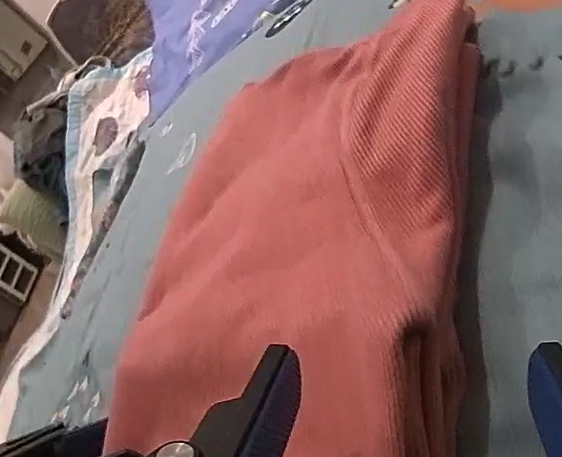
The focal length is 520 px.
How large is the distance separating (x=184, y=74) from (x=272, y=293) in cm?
99.7

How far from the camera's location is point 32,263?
403.1 centimetres

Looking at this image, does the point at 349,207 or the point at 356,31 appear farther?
the point at 356,31

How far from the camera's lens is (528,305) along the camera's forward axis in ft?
0.421

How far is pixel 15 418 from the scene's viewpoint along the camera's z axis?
2.774 ft

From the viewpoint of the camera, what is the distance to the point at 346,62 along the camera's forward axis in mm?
261

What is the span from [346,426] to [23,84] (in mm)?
4280

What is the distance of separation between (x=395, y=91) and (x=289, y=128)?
0.229 ft

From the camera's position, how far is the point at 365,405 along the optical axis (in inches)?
5.18

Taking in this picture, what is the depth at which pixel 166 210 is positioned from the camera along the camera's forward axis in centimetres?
42.8

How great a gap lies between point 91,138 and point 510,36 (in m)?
1.304

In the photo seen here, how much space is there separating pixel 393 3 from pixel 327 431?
0.296 meters

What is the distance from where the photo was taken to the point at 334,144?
214mm

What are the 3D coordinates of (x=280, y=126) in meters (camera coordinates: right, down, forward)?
(-0.001, -0.053, 0.270)

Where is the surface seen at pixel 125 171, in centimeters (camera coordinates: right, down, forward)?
(-25.2, -8.7, 79.7)

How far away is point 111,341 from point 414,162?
269 millimetres

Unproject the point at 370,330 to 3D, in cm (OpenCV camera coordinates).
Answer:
(2.5, 2.9, 14.1)

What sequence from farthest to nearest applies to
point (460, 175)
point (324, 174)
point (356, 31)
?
point (356, 31) > point (324, 174) > point (460, 175)

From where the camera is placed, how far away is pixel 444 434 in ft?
0.410

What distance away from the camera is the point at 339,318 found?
0.154 meters

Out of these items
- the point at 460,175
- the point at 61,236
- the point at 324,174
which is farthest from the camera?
the point at 61,236

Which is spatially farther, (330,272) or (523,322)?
(330,272)

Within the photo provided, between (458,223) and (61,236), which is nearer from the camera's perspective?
(458,223)
